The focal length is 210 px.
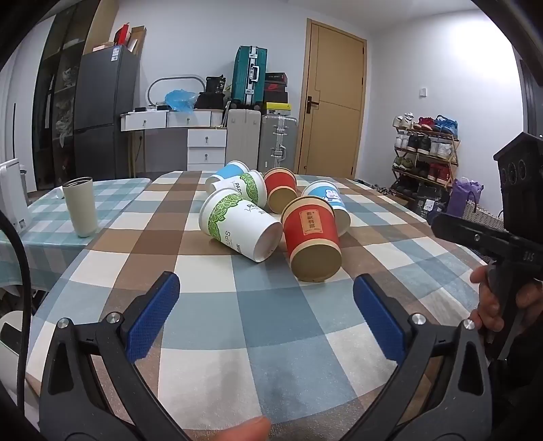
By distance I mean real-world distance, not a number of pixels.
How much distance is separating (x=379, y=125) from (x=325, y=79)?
43.27 inches

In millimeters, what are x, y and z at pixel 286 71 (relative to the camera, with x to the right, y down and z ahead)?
(272, -1987, 2390)

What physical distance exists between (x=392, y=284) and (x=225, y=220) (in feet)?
0.743

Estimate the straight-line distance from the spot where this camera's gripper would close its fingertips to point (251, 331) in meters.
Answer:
0.072

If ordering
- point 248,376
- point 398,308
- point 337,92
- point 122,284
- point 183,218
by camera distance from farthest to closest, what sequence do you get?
point 337,92 > point 183,218 > point 122,284 > point 248,376 > point 398,308

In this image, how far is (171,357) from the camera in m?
0.121

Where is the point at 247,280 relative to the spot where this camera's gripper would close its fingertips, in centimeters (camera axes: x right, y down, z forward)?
(-2.0, 3.6, 9.1)

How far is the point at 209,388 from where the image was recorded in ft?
0.339

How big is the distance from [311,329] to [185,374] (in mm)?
113

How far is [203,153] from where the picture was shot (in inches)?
76.30

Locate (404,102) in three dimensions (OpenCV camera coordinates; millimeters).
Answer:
(1891, -1556, 2099)

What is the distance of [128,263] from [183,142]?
2.327 m

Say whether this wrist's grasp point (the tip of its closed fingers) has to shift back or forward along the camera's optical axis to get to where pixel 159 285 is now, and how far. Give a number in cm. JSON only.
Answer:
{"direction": "back", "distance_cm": 3.6}

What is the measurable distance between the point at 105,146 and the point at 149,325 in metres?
2.277

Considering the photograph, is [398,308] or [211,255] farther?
[211,255]

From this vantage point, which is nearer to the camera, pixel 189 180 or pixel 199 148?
pixel 189 180

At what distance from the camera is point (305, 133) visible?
2.891m

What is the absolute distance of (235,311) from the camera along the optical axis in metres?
0.178

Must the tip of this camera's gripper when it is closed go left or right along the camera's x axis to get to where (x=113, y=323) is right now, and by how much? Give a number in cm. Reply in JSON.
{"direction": "left", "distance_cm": 6.7}

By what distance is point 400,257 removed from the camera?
28.4cm

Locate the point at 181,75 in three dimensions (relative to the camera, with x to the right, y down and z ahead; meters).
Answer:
(-1.038, -1.716, 1.980)

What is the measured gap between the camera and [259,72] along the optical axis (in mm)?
1872

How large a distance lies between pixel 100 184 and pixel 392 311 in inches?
43.65

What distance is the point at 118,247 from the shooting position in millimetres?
232

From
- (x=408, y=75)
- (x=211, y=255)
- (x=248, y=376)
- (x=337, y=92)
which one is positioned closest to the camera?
(x=248, y=376)

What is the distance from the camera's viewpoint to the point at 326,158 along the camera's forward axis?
3173mm

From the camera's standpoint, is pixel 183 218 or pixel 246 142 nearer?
pixel 183 218
